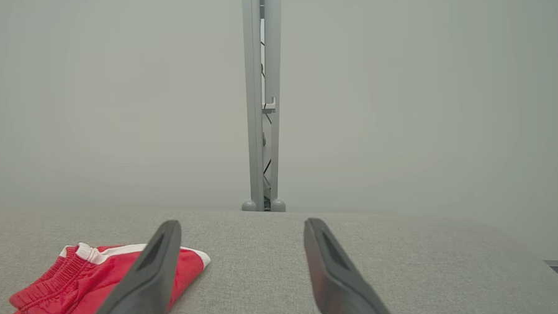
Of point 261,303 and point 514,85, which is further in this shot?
point 514,85

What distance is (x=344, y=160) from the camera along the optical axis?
0.77 metres

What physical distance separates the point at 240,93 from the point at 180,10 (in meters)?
0.21

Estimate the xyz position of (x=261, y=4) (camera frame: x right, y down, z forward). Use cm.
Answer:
(-3.9, -31.1, 67.8)

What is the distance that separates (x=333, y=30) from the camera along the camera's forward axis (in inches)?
26.89

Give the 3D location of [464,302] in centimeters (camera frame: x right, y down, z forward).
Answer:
(19.0, 14.9, 31.8)

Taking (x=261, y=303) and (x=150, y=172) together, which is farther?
(x=150, y=172)

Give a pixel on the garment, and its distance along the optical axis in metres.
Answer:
(71, 303), 0.245 metres

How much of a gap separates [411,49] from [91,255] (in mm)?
689

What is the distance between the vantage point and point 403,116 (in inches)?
28.96

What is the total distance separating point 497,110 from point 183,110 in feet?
2.26

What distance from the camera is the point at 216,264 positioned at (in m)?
0.35

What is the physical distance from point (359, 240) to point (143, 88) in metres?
0.58

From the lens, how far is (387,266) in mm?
367

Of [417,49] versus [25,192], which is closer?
[417,49]

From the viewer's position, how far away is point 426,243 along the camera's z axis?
0.42 meters

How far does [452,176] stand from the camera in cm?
78.0

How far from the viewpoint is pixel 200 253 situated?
1.119ft
